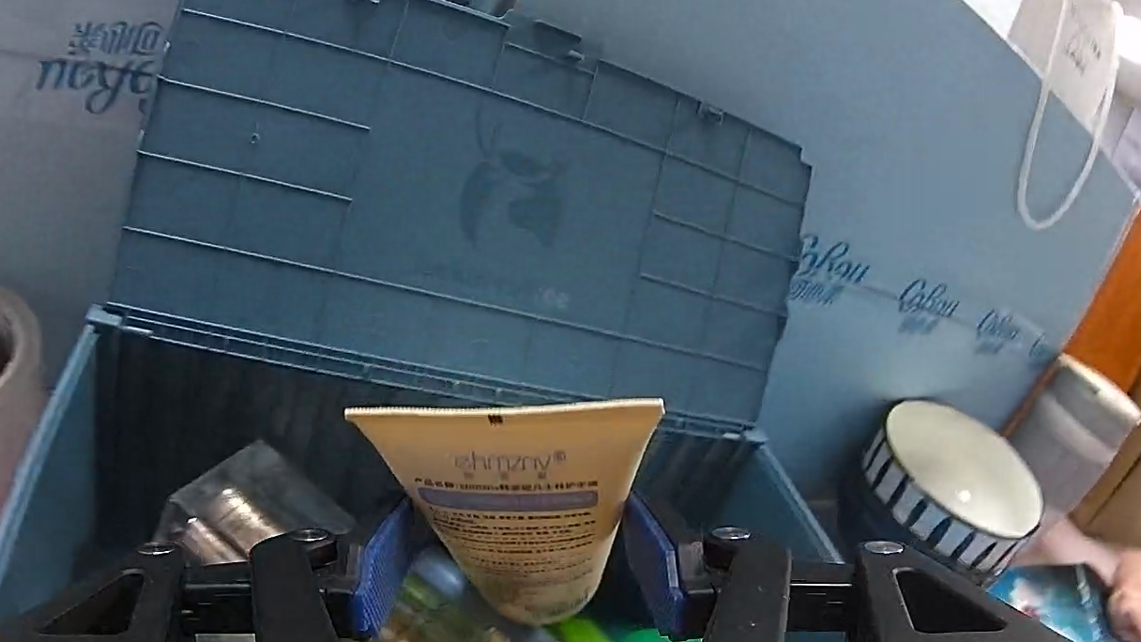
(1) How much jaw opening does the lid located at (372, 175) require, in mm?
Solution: about 99 mm
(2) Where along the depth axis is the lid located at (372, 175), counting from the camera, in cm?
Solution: about 17.5 cm
